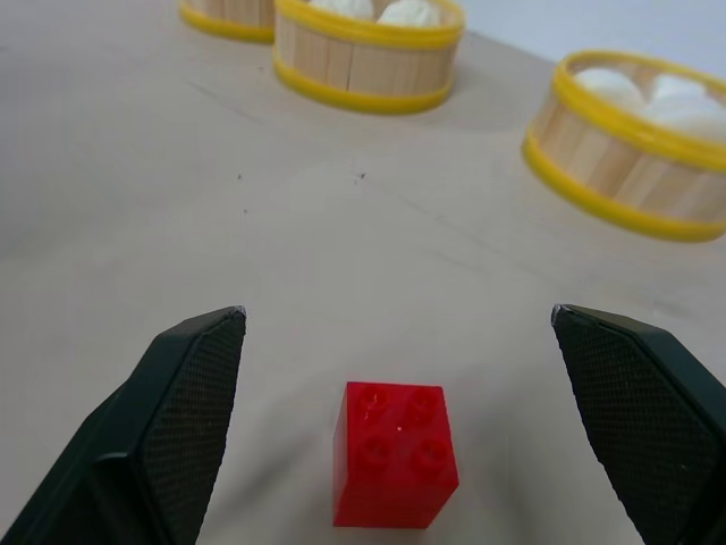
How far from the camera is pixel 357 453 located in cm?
11.5

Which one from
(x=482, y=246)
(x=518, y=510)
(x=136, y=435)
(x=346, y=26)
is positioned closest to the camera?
(x=136, y=435)

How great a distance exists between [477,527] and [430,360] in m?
0.06

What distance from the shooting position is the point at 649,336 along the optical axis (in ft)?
0.24

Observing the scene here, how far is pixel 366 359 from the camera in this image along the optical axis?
0.18 meters

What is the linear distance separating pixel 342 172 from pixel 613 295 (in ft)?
0.55

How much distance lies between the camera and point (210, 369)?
79 millimetres

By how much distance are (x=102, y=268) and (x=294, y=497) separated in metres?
0.13

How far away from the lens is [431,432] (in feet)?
0.40

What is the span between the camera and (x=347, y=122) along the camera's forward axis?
331 mm

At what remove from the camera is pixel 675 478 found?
0.210ft

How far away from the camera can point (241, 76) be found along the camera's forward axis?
36.9cm

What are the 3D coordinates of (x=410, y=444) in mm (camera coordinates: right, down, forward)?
(14, 46, 119)

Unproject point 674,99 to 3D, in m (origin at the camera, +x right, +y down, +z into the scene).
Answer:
(0.210, -0.114, 0.295)

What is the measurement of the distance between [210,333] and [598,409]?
7.3cm

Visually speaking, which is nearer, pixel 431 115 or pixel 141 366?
pixel 141 366

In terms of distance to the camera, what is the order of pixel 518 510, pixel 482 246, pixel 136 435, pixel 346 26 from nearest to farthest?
pixel 136 435 → pixel 518 510 → pixel 482 246 → pixel 346 26

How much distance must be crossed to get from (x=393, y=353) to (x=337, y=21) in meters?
0.26

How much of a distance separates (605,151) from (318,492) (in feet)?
0.84

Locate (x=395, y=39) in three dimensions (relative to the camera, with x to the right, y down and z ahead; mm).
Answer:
(27, -167, 322)

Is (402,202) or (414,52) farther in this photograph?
(414,52)

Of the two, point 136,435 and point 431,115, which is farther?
point 431,115

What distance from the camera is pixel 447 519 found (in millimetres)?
134
